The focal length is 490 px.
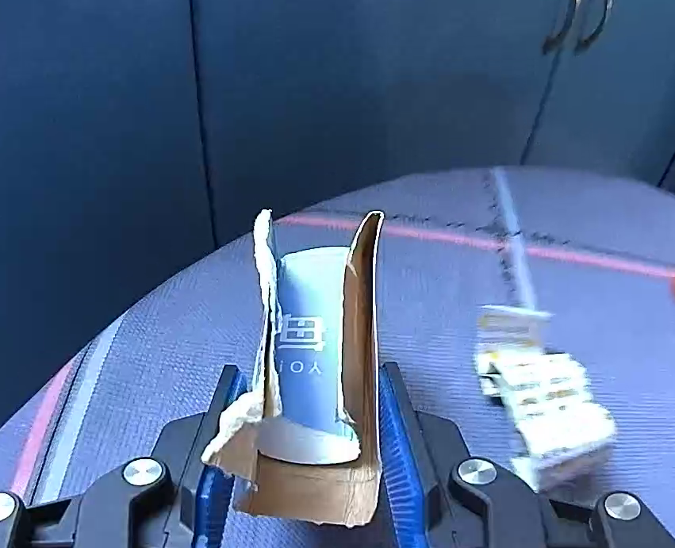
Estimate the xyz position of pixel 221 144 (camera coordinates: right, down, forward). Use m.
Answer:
(-0.074, -0.084, 0.304)

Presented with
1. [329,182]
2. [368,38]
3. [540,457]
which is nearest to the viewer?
[540,457]

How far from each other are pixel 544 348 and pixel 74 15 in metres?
0.261

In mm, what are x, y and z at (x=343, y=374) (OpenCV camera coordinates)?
(1, 22, 105)

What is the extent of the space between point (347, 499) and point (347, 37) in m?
0.284

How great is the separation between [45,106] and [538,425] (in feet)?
0.872

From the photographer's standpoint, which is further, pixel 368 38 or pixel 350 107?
pixel 350 107

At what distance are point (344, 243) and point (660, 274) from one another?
0.539 ft

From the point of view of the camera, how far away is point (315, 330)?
113 millimetres

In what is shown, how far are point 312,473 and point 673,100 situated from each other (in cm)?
97.1

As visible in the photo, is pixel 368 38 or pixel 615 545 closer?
pixel 615 545

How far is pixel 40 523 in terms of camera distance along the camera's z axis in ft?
0.213

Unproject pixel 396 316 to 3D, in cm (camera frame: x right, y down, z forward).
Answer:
(2.2, 1.6, 18.3)

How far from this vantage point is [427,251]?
0.676ft

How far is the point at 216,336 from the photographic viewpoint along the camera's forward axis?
17.0 centimetres

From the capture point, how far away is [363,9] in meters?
0.285

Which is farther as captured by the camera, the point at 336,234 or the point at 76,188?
the point at 76,188

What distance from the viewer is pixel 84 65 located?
21.3 centimetres

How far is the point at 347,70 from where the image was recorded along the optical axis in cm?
31.5

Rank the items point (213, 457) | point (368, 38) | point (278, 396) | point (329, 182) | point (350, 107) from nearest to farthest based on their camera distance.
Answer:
point (213, 457) < point (278, 396) < point (368, 38) < point (350, 107) < point (329, 182)

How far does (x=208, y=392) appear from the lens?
155 mm

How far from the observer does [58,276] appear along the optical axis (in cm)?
29.2

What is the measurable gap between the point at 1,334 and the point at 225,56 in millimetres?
249
